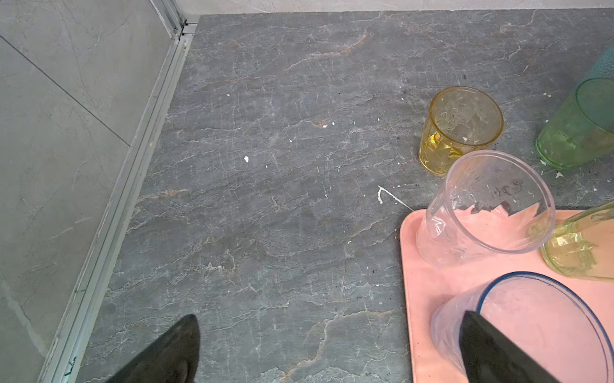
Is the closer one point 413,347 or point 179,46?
point 413,347

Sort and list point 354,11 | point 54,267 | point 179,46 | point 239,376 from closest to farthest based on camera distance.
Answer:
point 239,376 → point 54,267 → point 354,11 → point 179,46

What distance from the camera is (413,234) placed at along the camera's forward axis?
1.073ft

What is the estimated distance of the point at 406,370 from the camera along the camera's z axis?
277 mm

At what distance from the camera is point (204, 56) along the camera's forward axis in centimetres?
50.4

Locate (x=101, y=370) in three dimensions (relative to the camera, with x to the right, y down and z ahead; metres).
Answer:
(-0.225, 0.185, 0.318)

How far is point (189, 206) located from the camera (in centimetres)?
38.4

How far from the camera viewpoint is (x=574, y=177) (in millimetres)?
334

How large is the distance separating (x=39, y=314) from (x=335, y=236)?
0.384 metres

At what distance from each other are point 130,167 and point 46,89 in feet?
0.479

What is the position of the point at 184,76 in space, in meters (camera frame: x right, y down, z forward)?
(-0.218, -0.194, 0.487)

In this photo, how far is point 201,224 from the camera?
37.2 cm

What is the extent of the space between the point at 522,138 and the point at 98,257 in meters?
0.646

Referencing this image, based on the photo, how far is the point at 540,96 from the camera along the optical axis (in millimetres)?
391

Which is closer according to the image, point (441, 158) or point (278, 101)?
point (441, 158)

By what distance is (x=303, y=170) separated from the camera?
38.6cm

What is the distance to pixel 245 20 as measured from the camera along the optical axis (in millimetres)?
535

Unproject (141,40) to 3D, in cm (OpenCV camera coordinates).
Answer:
(-30.7, -26.6, 51.3)

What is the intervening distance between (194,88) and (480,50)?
51.6 centimetres

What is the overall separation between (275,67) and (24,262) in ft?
1.383

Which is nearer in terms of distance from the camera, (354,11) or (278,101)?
(278,101)

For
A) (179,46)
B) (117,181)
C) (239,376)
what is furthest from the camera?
(179,46)

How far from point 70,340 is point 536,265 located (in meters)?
0.589
